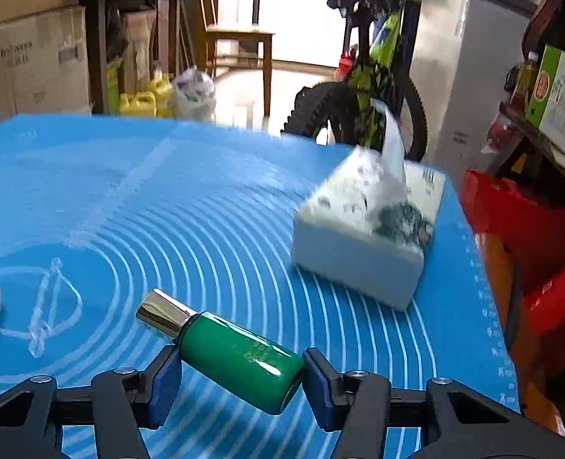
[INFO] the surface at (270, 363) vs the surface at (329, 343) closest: The surface at (270, 363).
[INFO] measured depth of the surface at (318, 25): 267.1cm.
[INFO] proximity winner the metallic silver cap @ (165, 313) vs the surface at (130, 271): The metallic silver cap @ (165, 313).
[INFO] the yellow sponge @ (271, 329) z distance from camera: Not in view.
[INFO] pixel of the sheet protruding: (367, 237)
